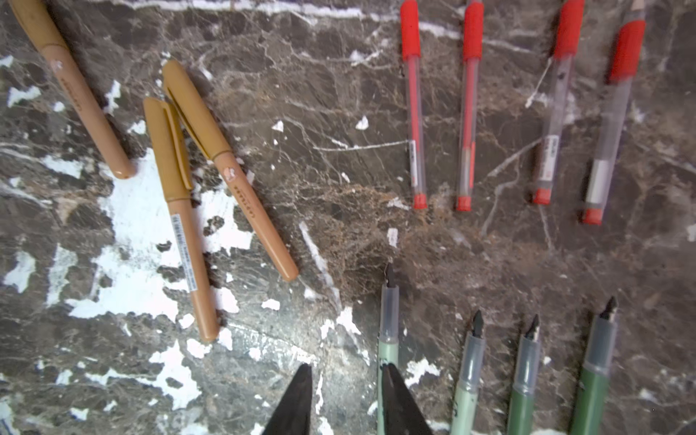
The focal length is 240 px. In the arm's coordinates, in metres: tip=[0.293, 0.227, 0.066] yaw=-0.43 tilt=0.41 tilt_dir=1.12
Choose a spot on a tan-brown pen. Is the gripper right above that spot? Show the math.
Tan-brown pen: pixel (160, 114)
Going straight down, the gripper lands at: (345, 299)
Gap right in the image ~ -0.108 m
Gap up in the image ~ 0.103 m
Image right, in the arm's axes = (cos(yaw), sin(yaw)) = (cos(-0.43), sin(-0.43)) = (0.909, -0.417)
Image up, in the arm's axes = (-sin(yaw), cos(yaw)) = (0.417, 0.909)
Move = gap right * image right + gap up * image up = -0.108 * (0.909, -0.417) + 0.103 * (0.417, 0.909) = (-0.055, 0.139) m
Goal = tip + move = (0.293, 0.227) + (-0.055, 0.139) = (0.238, 0.366) m
Distance to move = sqrt((-0.055)**2 + 0.139**2) = 0.149 m
Lined up (within 0.02 m)? 0.149 >= 0.02, so no
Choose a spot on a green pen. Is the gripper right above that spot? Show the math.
Green pen: pixel (593, 387)
Going straight down, the gripper lands at: (345, 299)
Gap right in the image ~ 0.148 m
Gap up in the image ~ -0.045 m
Image right, in the arm's axes = (cos(yaw), sin(yaw)) = (cos(-0.43), sin(-0.43)) = (0.909, -0.417)
Image up, in the arm's axes = (-sin(yaw), cos(yaw)) = (0.417, 0.909)
Move = gap right * image right + gap up * image up = 0.148 * (0.909, -0.417) + (-0.045) * (0.417, 0.909) = (0.116, -0.103) m
Goal = tip + move = (0.293, 0.227) + (0.116, -0.103) = (0.409, 0.124) m
Distance to move = sqrt(0.116**2 + (-0.103)**2) = 0.155 m
Lined up (within 0.02 m)? 0.155 >= 0.02, so no
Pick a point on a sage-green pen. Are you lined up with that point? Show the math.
Sage-green pen: pixel (475, 345)
Going straight down, the gripper lands at: (345, 299)
Gap right in the image ~ 0.078 m
Gap up in the image ~ -0.023 m
Image right, in the arm's axes = (cos(yaw), sin(yaw)) = (cos(-0.43), sin(-0.43)) = (0.909, -0.417)
Image up, in the arm's axes = (-sin(yaw), cos(yaw)) = (0.417, 0.909)
Move = gap right * image right + gap up * image up = 0.078 * (0.909, -0.417) + (-0.023) * (0.417, 0.909) = (0.061, -0.053) m
Goal = tip + move = (0.293, 0.227) + (0.061, -0.053) = (0.354, 0.174) m
Distance to move = sqrt(0.061**2 + (-0.053)**2) = 0.081 m
Lined up (within 0.02 m)? 0.081 >= 0.02, so no
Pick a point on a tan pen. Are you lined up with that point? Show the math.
Tan pen: pixel (201, 125)
Going straight down, the gripper lands at: (345, 299)
Gap right in the image ~ -0.083 m
Gap up in the image ~ 0.097 m
Image right, in the arm's axes = (cos(yaw), sin(yaw)) = (cos(-0.43), sin(-0.43)) = (0.909, -0.417)
Image up, in the arm's axes = (-sin(yaw), cos(yaw)) = (0.417, 0.909)
Move = gap right * image right + gap up * image up = -0.083 * (0.909, -0.417) + 0.097 * (0.417, 0.909) = (-0.035, 0.123) m
Goal = tip + move = (0.293, 0.227) + (-0.035, 0.123) = (0.258, 0.350) m
Distance to move = sqrt((-0.035)**2 + 0.123**2) = 0.128 m
Lined up (within 0.02 m)? 0.128 >= 0.02, so no
